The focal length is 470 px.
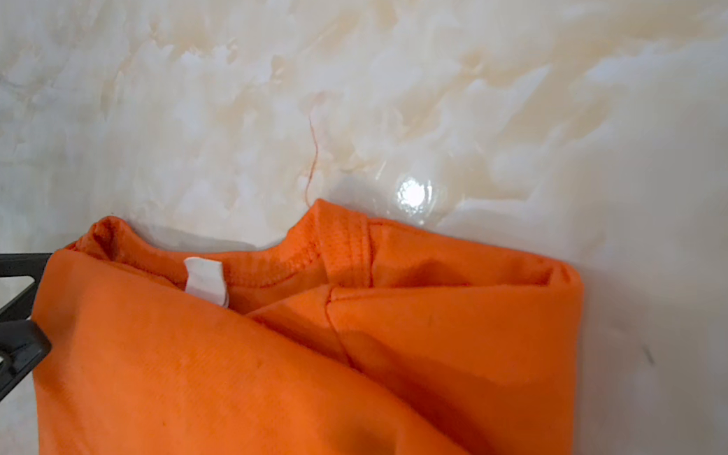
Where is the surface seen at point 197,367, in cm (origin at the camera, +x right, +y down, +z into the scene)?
(-5.1, 4.0, 14.4)

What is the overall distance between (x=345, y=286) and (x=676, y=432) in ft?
0.26

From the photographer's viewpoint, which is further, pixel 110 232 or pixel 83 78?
pixel 83 78

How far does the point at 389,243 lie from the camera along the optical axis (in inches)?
4.72

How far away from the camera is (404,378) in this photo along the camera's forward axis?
10.8 cm

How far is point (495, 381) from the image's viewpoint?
0.320ft

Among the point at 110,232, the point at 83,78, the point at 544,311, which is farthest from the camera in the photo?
the point at 83,78

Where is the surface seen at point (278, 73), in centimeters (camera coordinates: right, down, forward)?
(-3.1, -5.1, 17.1)

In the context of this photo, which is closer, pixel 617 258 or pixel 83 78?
pixel 617 258

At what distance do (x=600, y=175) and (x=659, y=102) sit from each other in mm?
17

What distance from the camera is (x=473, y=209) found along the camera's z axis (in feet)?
0.40

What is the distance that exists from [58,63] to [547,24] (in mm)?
307

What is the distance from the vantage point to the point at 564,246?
107 mm

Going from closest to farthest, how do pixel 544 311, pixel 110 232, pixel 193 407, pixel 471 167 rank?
1. pixel 544 311
2. pixel 471 167
3. pixel 193 407
4. pixel 110 232

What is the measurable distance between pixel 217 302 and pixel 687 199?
13.7cm

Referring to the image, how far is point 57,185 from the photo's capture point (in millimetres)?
298

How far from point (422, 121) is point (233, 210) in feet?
0.29

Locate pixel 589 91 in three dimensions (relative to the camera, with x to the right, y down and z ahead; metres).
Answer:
(0.051, -0.028, 0.106)

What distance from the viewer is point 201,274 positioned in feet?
0.54

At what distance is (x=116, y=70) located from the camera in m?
0.25

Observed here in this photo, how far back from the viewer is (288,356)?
4.86 inches

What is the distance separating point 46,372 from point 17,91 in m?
0.23

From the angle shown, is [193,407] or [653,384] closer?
[653,384]
